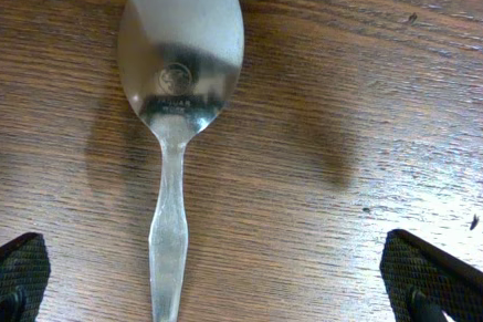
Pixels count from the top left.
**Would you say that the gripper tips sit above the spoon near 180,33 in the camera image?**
No.

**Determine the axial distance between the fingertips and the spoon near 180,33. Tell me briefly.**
About 0.008 m.

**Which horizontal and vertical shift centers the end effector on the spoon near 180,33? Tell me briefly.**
It needs 0.007 m left and 0.055 m up.

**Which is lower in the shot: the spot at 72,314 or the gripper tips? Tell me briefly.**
The spot at 72,314 is lower in the shot.

